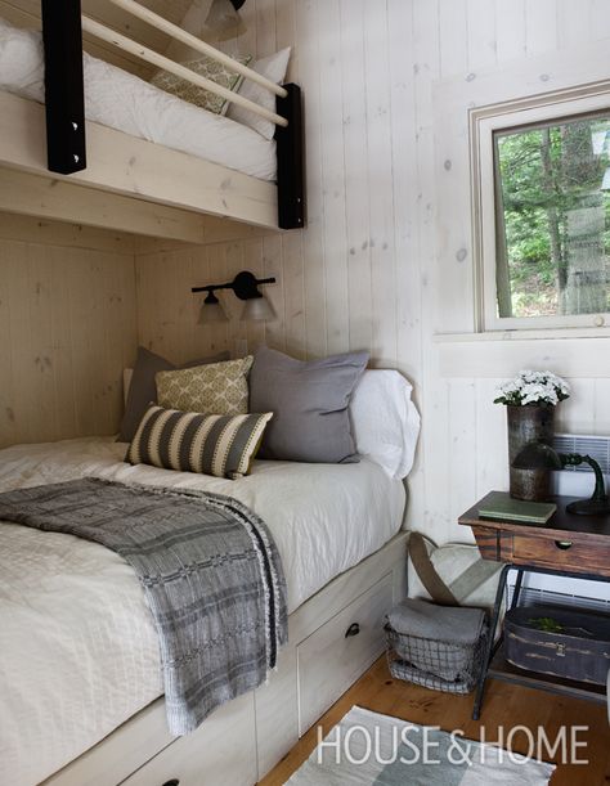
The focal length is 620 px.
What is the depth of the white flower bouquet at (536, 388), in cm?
201.0
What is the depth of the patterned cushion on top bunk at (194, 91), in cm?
243.5
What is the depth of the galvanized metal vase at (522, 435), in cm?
200.4
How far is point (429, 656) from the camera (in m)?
2.027
